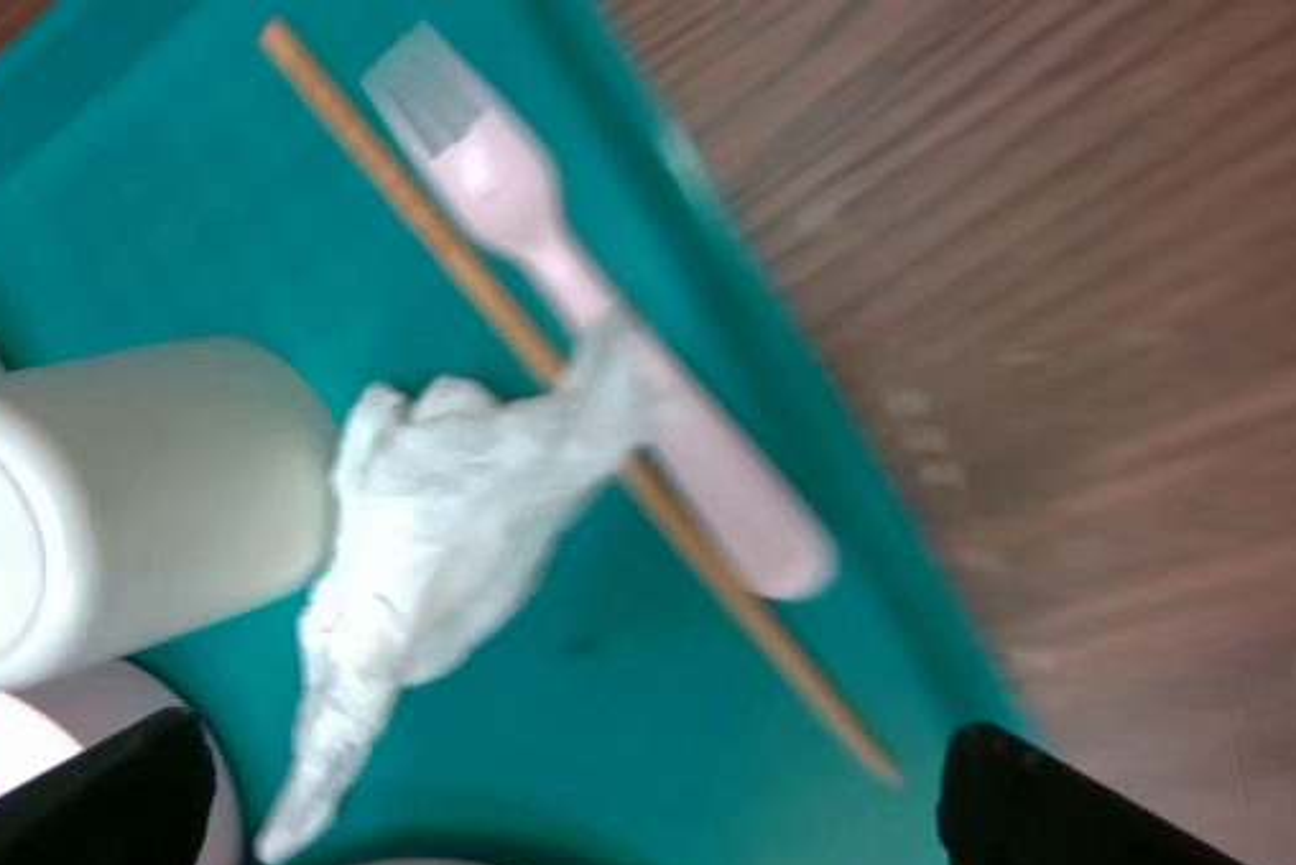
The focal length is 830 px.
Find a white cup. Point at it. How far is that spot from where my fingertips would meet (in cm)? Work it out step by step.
Where the fingertips would meet: pixel (572, 754), depth ≈ 9.5 cm
White cup: pixel (85, 501), depth ≈ 14.8 cm
Ahead = object depth - fingertip depth = 14.8 - 9.5 = 5.3 cm
Right of the fingertips ≈ -8.8 cm
Down from the fingertips ≈ -2.6 cm
Distance = sqrt(ahead^2 + right^2 + down^2) = sqrt(5.3^2 + (-8.8)^2 + (-2.6)^2) = 10.6 cm
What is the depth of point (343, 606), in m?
0.207
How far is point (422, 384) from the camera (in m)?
0.217
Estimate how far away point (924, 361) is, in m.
0.197
